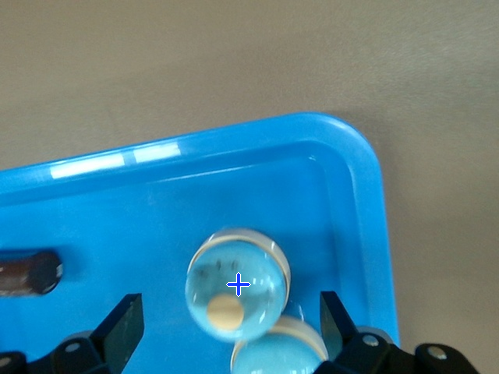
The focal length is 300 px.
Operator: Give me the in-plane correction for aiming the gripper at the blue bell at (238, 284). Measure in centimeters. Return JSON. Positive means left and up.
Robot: {"left_cm": -0.4, "up_cm": 0.9}
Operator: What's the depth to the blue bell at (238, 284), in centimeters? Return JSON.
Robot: {"result_cm": 16.1}
